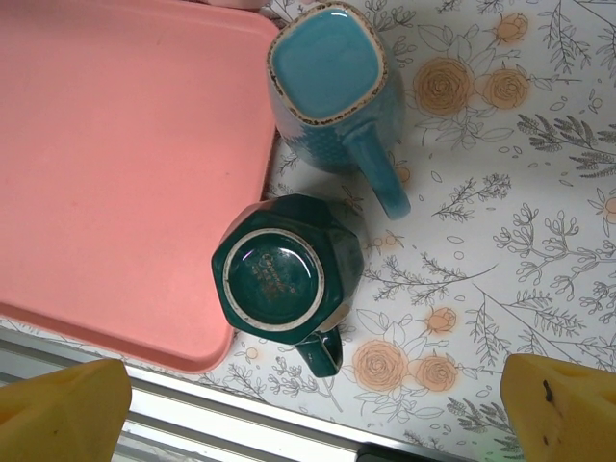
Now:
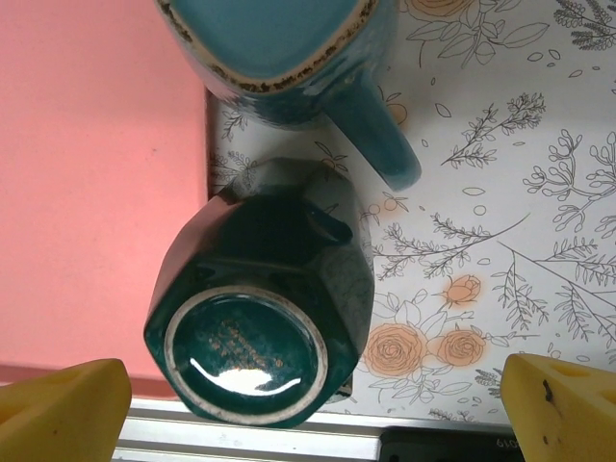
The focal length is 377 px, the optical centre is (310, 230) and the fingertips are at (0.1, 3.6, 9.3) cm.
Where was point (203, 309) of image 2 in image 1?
[254, 243]
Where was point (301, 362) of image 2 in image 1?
[307, 290]
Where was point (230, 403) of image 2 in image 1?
[255, 314]
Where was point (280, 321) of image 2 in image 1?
[299, 259]
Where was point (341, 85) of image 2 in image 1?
[358, 131]
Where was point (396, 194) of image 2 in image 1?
[395, 233]
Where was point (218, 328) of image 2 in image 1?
[259, 259]
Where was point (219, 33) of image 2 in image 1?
[297, 93]
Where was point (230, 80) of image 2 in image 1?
[298, 116]
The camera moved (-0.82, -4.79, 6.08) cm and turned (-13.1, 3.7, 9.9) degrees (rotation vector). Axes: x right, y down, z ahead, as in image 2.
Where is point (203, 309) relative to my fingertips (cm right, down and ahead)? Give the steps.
Same point in image 1: (254, 243)
Lens distortion: small
Without the rotation = (254, 243) rotated by (13.1, -3.7, -9.9) degrees = (223, 168)
Shift in y = 168 - 309 = -141 px
Pixels from centre = 168 - 230 = -62 px
Depth = (focal length * move down - pixels from centre * move ahead) / shift = (377 * (-4.79) - (-62) * 6.08) / (-141) = (-1805.83 - (-376.96)) / (-141) = -1428.87 / (-141) = 10.1 cm
Right of the camera = (x - centre x) * depth / focal length = (203 - 310) * 10.1 / 377 = -2.9 cm
Down from the camera = (y - centre y) * depth / focal length = (309 - 230) * 10.1 / 377 = 2.1 cm
Offset = (right, down, depth) - fingertips = (-2.9, 2.1, 10.1) - (0.1, 3.6, 9.3) = (-3.0, -1.5, 0.8) cm
Would closing now pinch that exact spot? maybe
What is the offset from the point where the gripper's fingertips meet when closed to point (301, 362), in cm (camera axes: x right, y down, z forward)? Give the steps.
Same point in image 1: (307, 290)
Lens distortion: small
Without the rotation = (307, 290) rotated by (13.1, -3.7, -9.9) degrees = (286, 205)
Shift in y = 205 - 362 = -157 px
Pixels from centre = 205 - 230 = -25 px
Depth = (focal length * move down - pixels from centre * move ahead) / shift = (377 * (-4.79) - (-25) * 6.08) / (-157) = (-1805.83 - (-152)) / (-157) = -1653.83 / (-157) = 10.5 cm
Right of the camera = (x - centre x) * depth / focal length = (301 - 310) * 10.5 / 377 = -0.3 cm
Down from the camera = (y - centre y) * depth / focal length = (362 - 230) * 10.5 / 377 = 3.7 cm
Offset = (right, down, depth) - fingertips = (-0.3, 3.7, 10.5) - (0.1, 3.6, 9.3) = (-0.4, 0.1, 1.2) cm
Would closing now pinch that exact spot? maybe
